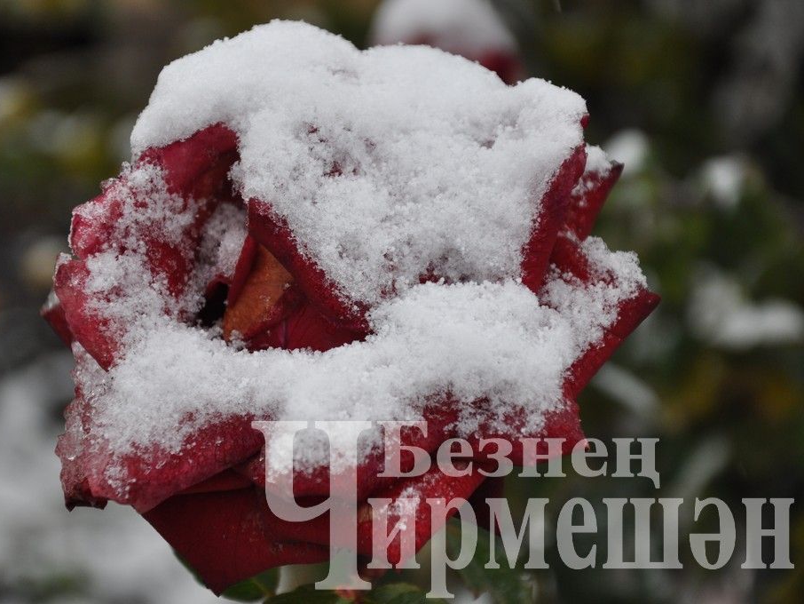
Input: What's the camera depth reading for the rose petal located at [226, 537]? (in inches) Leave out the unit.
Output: 6.9
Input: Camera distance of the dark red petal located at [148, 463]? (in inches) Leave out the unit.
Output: 6.5
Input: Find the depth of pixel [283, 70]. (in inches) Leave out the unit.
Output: 7.3
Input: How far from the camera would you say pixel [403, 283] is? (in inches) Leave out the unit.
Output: 6.9
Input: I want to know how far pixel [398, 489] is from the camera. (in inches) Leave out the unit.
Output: 6.5
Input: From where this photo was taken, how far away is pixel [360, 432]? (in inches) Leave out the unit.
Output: 6.4
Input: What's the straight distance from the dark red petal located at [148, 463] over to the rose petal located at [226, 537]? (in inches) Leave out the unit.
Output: 0.7
